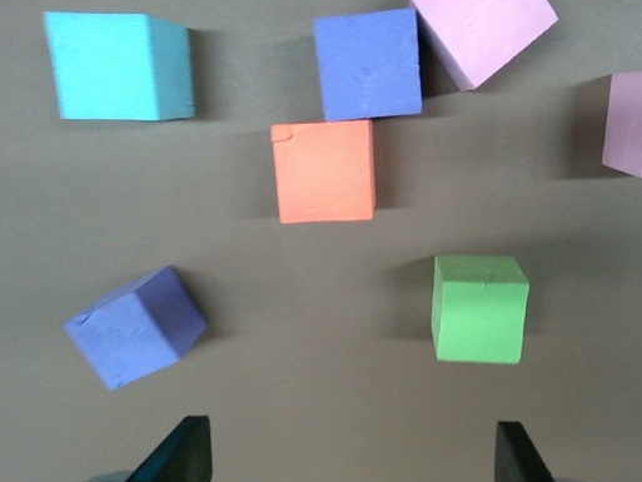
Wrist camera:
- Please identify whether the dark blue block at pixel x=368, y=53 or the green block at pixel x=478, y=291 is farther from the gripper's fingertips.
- The dark blue block.
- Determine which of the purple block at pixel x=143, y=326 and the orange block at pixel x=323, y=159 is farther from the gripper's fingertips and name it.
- The purple block.
